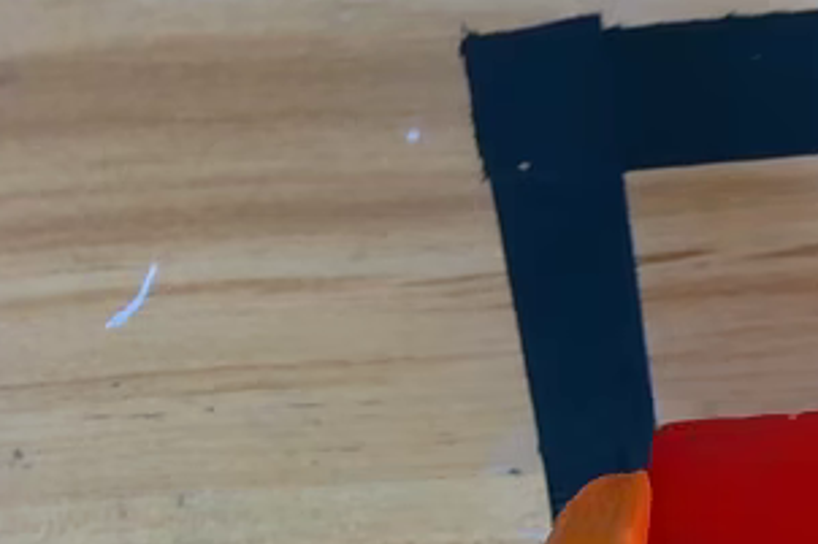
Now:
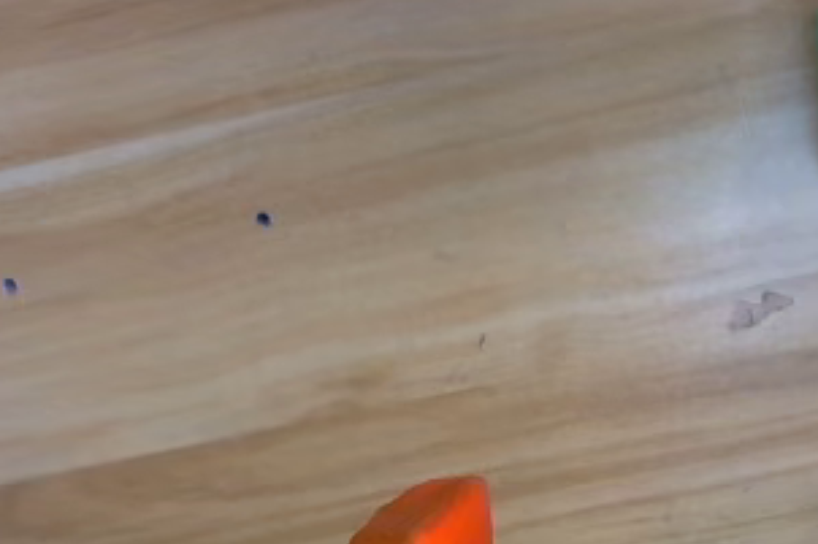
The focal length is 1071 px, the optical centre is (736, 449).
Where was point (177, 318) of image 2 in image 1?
out of view
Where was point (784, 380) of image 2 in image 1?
out of view
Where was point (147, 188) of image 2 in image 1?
out of view
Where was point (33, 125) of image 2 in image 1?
out of view
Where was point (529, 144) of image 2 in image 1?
out of view
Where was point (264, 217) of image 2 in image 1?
out of view
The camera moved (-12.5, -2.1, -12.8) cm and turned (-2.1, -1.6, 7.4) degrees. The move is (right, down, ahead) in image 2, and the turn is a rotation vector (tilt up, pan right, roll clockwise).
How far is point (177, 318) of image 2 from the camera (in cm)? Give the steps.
Same point in image 1: out of view, so can't triangulate
Depth by eye ≈ 26.6 cm
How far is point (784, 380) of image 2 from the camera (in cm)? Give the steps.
Same point in image 1: out of view, so can't triangulate
Depth by eye ≈ 28.2 cm
